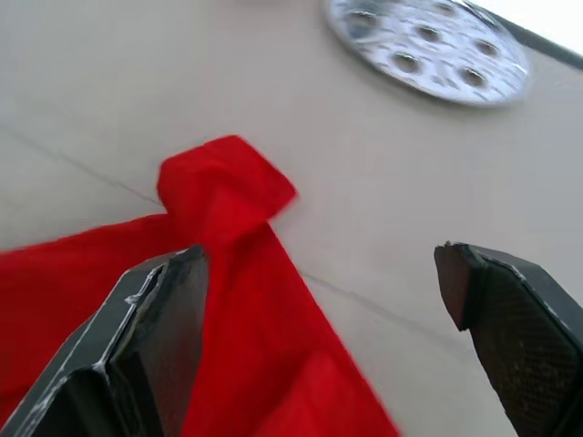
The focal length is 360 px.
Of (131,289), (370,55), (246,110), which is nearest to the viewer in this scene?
(131,289)

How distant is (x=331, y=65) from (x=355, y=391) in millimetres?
214

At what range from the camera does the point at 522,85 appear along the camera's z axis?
29.1 centimetres

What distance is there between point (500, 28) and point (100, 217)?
378 millimetres

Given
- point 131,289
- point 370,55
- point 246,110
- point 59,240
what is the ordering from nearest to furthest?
1. point 131,289
2. point 59,240
3. point 246,110
4. point 370,55

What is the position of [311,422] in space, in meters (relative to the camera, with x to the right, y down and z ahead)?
(0.008, 0.080, 0.136)

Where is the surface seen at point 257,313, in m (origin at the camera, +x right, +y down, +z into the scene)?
(-0.015, 0.043, 0.156)

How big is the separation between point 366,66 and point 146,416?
0.27 meters

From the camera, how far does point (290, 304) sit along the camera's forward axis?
16.2cm

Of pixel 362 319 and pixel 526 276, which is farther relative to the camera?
pixel 362 319

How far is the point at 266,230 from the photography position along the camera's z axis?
17.3 cm

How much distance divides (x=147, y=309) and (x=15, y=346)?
0.314 ft

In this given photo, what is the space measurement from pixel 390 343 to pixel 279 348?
0.05 metres

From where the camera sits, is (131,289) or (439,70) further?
(439,70)

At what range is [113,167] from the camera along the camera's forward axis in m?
0.17

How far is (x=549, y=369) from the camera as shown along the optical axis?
0.198 feet

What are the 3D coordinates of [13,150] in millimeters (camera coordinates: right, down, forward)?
(-132, -31, 166)

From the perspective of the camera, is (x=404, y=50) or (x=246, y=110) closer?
(x=246, y=110)

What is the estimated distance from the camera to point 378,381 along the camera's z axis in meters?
0.15

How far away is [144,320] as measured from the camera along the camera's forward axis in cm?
6.2

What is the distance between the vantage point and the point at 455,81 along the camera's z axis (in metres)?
0.28

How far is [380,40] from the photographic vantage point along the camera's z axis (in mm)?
289

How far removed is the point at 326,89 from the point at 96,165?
15.1cm
